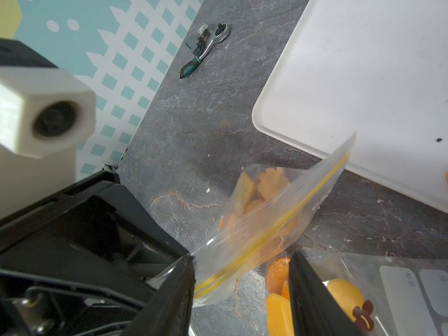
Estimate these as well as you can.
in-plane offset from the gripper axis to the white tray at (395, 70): Right by 17.2 cm; up by 8.0 cm.
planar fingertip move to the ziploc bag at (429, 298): Right by 14.4 cm; down by 6.2 cm.
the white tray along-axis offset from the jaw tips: 16.7 cm.
